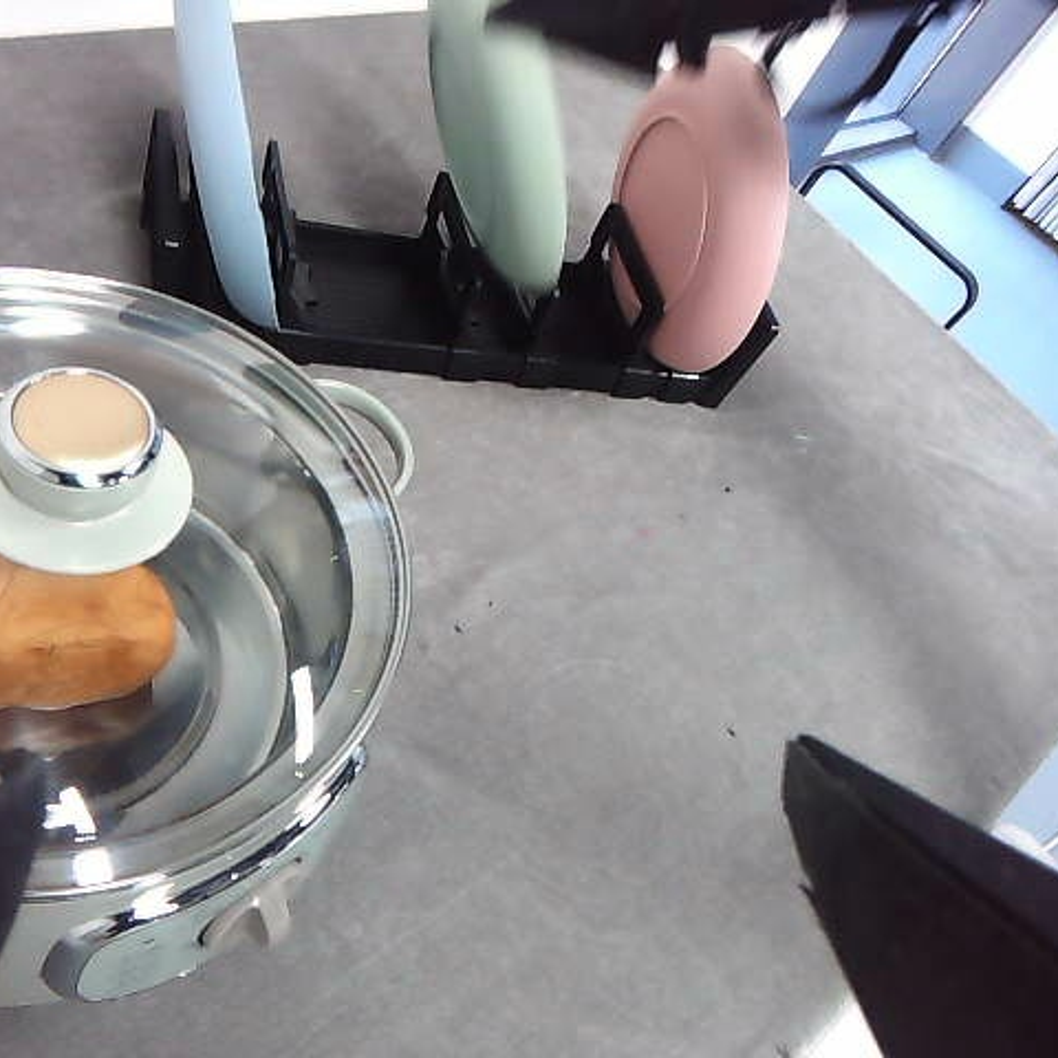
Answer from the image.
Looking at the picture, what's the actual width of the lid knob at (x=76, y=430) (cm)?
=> Around 6.0cm.
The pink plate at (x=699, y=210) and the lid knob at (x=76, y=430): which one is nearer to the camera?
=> The lid knob.
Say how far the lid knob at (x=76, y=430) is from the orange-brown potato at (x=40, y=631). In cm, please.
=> Around 9.7cm.
